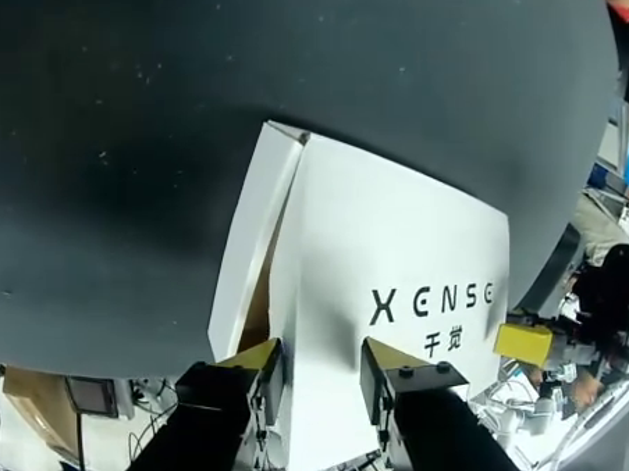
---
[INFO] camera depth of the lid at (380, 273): 13.0 centimetres
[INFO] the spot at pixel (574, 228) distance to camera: 73.7 centimetres
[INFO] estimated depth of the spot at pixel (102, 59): 8.1 centimetres
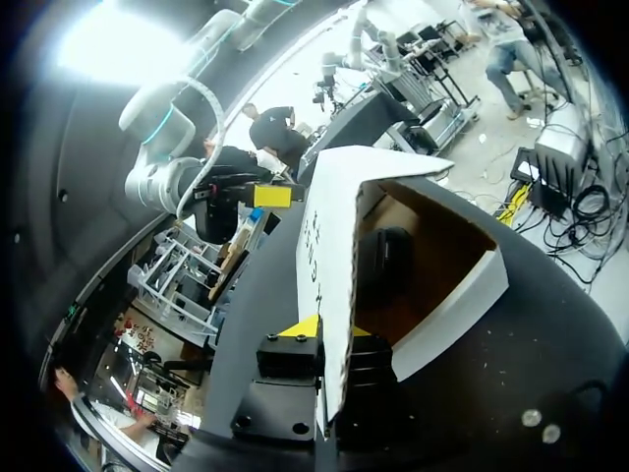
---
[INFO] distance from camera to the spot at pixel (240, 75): 292.7 centimetres
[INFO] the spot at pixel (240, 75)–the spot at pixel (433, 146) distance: 401.9 centimetres
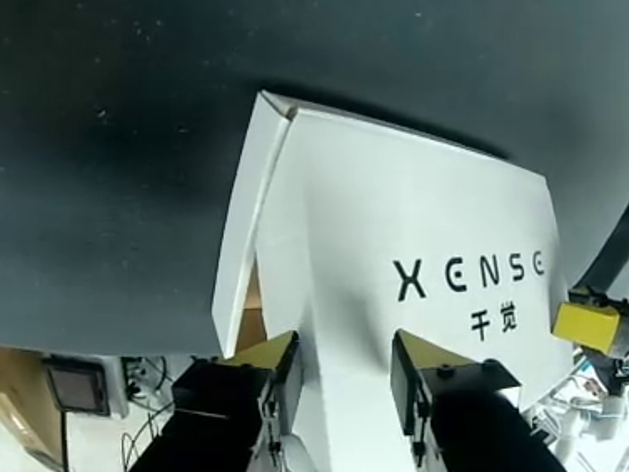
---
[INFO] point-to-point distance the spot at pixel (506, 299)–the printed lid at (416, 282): 7.2 centimetres
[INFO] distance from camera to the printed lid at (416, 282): 13.8 centimetres
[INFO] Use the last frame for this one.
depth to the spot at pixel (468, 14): 15.7 centimetres
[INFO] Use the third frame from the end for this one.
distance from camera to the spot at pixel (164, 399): 82.9 centimetres
